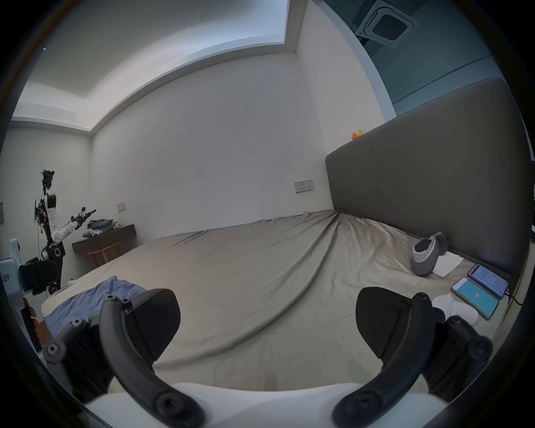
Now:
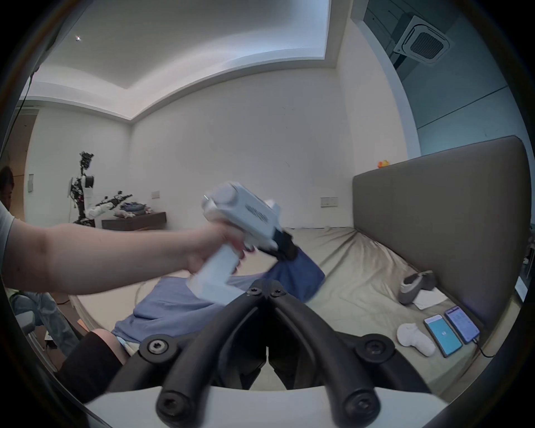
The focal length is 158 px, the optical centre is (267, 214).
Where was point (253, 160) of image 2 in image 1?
[217, 153]
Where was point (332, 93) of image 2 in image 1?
[295, 77]
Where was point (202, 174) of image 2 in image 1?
[166, 176]
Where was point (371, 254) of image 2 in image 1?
[363, 231]
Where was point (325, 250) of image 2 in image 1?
[311, 235]
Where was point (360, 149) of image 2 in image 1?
[330, 127]
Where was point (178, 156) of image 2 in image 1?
[139, 161]
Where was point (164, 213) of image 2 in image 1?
[132, 226]
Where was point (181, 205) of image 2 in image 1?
[148, 213]
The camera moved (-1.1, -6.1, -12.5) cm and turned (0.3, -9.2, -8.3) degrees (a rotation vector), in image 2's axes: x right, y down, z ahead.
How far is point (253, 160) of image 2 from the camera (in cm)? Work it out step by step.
Match in image 1: (217, 153)
Lens distortion: small
Without the rotation = (217, 153) rotated by (-0.3, 9.2, 8.3) degrees = (253, 151)
Parallax in y = 151 - 160 = -9 px, too small to triangulate
Depth ≈ 155.1 cm
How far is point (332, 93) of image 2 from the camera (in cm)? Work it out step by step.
Match in image 1: (295, 77)
Lens distortion: too large to triangulate
Depth ≈ 129.3 cm
